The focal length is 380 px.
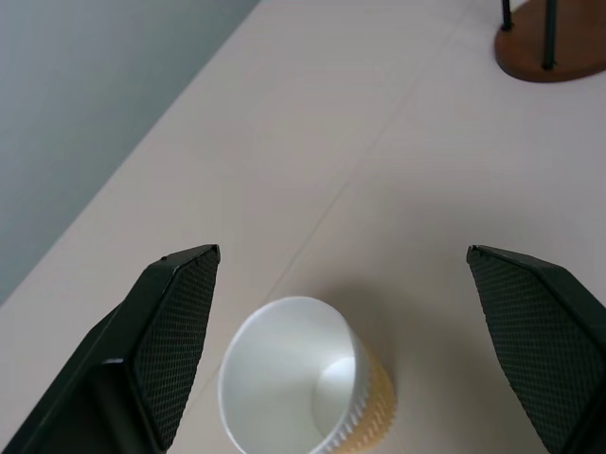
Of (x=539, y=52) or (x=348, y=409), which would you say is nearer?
(x=348, y=409)

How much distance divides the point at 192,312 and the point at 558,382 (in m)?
0.074

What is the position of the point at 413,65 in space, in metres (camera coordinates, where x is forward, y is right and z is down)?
(0.374, 0.111, -0.165)

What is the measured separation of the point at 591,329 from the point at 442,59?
0.363 m

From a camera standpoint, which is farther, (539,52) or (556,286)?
(539,52)

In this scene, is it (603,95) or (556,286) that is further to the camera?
(603,95)

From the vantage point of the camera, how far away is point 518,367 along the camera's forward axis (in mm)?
81

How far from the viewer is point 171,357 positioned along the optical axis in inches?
2.77

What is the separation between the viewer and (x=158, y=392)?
6.6 centimetres

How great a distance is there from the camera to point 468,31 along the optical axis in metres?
0.361

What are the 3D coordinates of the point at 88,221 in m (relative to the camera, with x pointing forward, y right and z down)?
(0.520, -0.301, -0.010)

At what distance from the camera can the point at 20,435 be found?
5.2 cm

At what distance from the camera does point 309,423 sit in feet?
0.770

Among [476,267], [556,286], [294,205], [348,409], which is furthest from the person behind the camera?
[294,205]

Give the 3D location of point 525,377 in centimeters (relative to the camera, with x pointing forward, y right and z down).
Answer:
(7.8, 4.7, 3.2)

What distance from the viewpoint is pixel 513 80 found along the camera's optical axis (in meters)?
0.311

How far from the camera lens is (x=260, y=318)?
0.676 ft

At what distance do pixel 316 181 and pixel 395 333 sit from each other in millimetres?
166

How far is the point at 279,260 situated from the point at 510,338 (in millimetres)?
262

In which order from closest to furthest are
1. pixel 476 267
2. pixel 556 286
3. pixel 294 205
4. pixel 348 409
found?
1. pixel 556 286
2. pixel 476 267
3. pixel 348 409
4. pixel 294 205

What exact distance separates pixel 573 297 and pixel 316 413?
209 mm

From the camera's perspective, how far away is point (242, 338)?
0.206m
